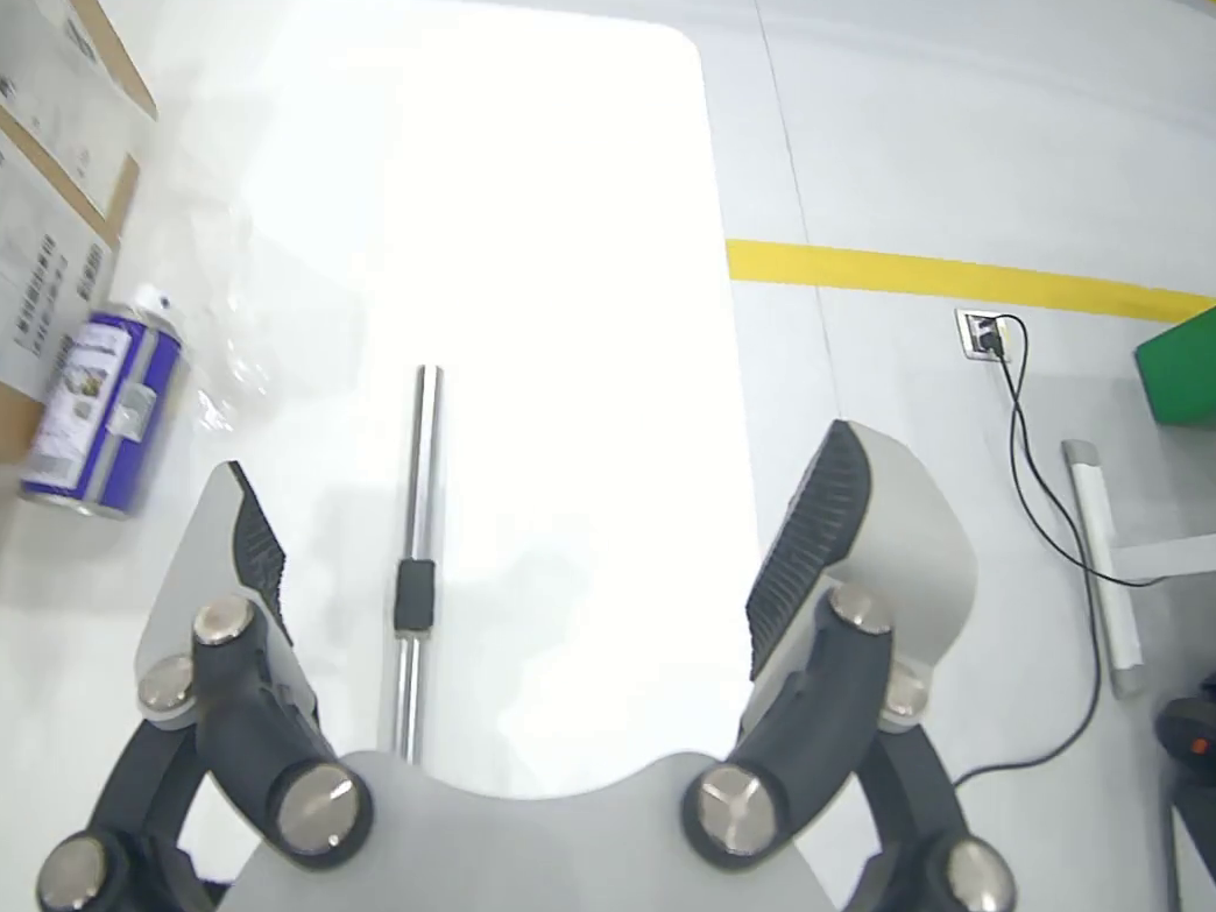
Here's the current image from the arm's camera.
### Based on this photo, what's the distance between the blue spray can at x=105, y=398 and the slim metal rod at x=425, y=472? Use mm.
148

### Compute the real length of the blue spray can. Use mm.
94

